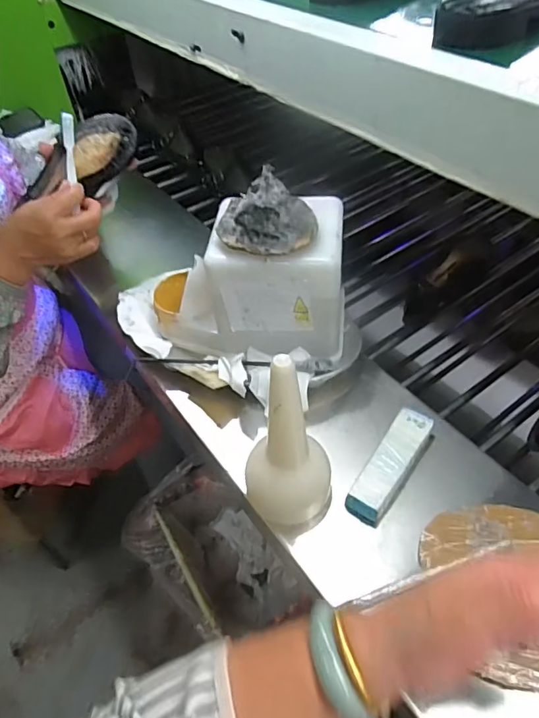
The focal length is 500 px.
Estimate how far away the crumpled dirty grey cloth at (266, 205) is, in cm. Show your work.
Edges: (249, 185), (309, 245)
True size: about 9.0 cm
Size in pixels = sqrt((309 - 249)^2 + (245 - 185)^2) = 85 px
Distance = focal length * true size / size in pixels = 500 * 9.0 / 85 = 52.9 cm
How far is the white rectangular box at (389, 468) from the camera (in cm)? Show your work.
Edges: (424, 415), (357, 519)
True size: about 13.2 cm
Size in pixels = sqrt((424 - 357)^2 + (519 - 415)^2) = 124 px
Distance = focal length * true size / size in pixels = 500 * 13.2 / 124 = 53.2 cm
